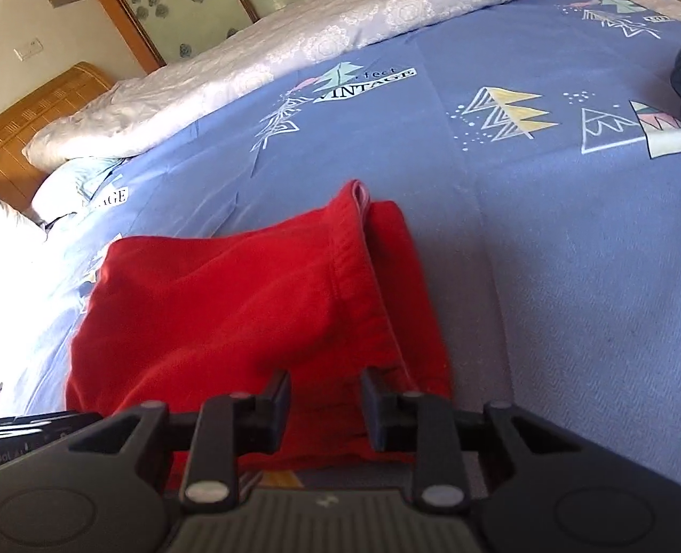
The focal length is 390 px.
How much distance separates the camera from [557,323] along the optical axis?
18.4 cm

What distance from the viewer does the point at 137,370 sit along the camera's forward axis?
0.199 meters

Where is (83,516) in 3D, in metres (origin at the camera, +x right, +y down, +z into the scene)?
(-0.038, 0.036, 0.043)

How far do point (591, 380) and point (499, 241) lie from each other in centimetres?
11.3

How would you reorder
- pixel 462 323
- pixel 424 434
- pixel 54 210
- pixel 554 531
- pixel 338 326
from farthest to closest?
pixel 54 210
pixel 462 323
pixel 338 326
pixel 424 434
pixel 554 531

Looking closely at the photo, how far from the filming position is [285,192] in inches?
16.35

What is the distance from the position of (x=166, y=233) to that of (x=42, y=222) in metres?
0.817

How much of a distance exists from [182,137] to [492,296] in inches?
31.95

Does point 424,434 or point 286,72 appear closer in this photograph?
point 424,434

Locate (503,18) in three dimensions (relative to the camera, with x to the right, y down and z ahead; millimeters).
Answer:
(302, -472, 577)

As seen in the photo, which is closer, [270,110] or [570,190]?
[570,190]

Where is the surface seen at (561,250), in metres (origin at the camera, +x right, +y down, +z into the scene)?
(0.133, -0.016, 0.214)

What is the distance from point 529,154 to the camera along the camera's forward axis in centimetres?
29.3

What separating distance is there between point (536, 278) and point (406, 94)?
361 millimetres

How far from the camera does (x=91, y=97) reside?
1.479 meters

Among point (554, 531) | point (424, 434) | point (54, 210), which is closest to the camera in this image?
point (554, 531)

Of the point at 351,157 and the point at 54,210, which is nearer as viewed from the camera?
the point at 351,157

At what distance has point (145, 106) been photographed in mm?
1133

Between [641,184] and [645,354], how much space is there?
0.140 meters

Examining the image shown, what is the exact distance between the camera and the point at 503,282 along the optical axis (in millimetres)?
218

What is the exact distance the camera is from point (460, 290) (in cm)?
22.8

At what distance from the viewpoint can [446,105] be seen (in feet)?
1.355

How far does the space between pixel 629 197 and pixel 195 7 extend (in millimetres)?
2414
